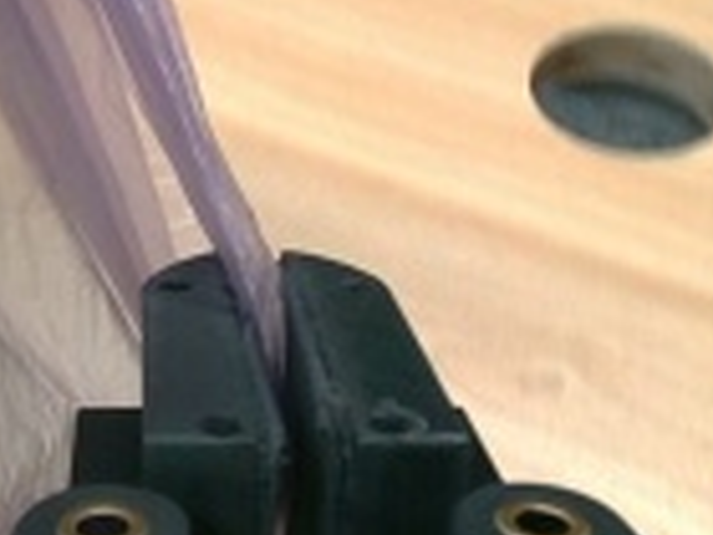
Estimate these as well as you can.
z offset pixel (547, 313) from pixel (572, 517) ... 182 mm
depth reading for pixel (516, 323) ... 255 mm
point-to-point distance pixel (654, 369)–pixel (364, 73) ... 112 mm
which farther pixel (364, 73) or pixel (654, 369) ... pixel (364, 73)
